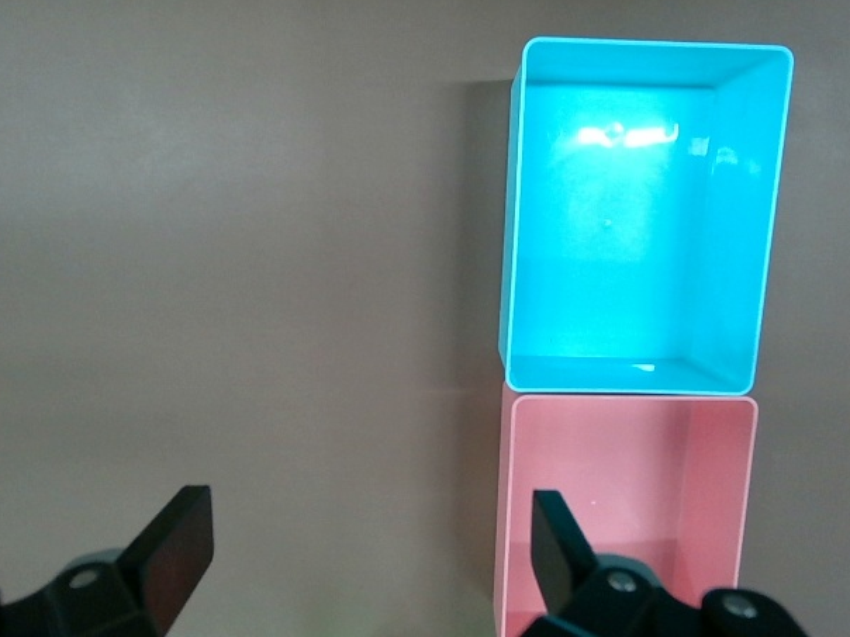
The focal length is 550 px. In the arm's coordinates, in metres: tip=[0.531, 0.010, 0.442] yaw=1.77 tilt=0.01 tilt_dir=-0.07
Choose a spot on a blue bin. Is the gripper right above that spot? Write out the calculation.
Blue bin: at (511, 217)
Where the gripper would land: (400, 306)
Error right in the picture ≈ 0.109 m
Error up in the picture ≈ 0.094 m
Picture right, in the arm's axes = (cos(yaw), sin(yaw)) = (cos(1.77), sin(1.77)) = (-0.198, 0.980)
Picture up, in the arm's axes = (-sin(yaw), cos(yaw)) = (-0.980, -0.198)
Move = error right * picture right + error up * picture up = 0.109 * (-0.198, 0.980) + 0.094 * (-0.980, -0.198) = (-0.114, 0.088) m
Goal = tip + move = (0.531, 0.010) + (-0.114, 0.088) = (0.417, 0.098) m
Length of the move = sqrt((-0.114)^2 + 0.088^2) = 0.144 m
Lined up (within 0.02 m)? 0.144 >= 0.02, so no
